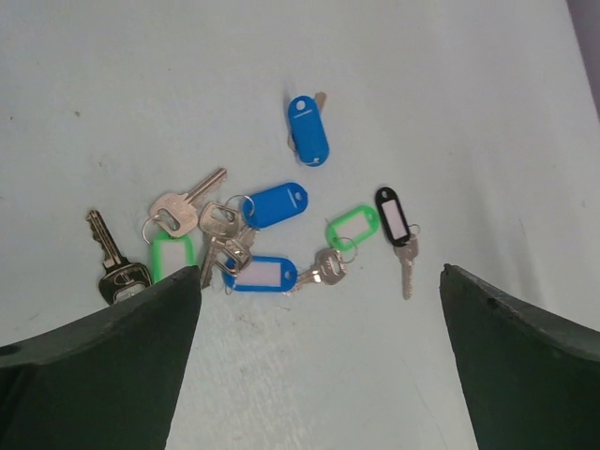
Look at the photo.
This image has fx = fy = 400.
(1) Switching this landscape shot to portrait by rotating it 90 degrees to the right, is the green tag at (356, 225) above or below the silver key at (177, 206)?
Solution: below
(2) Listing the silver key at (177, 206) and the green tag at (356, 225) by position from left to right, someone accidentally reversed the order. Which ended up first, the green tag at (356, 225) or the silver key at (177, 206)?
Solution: the green tag
